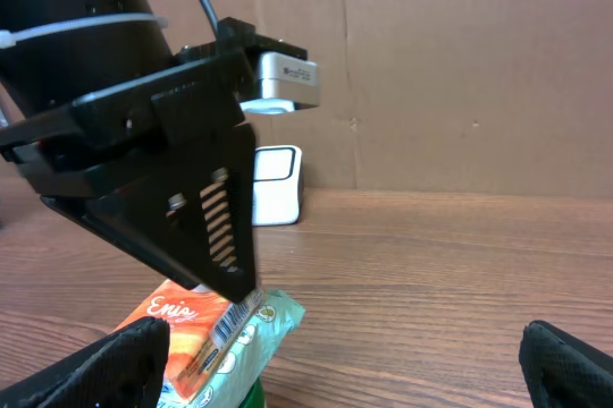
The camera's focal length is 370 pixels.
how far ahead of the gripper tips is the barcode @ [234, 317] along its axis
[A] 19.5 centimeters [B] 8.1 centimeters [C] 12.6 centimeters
[B] 8.1 centimeters
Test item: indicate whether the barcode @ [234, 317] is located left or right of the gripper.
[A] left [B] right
[A] left
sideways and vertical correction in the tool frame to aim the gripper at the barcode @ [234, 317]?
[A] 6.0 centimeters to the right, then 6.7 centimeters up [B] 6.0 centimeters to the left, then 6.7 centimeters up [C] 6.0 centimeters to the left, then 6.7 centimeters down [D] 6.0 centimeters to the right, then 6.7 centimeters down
[C] 6.0 centimeters to the left, then 6.7 centimeters down
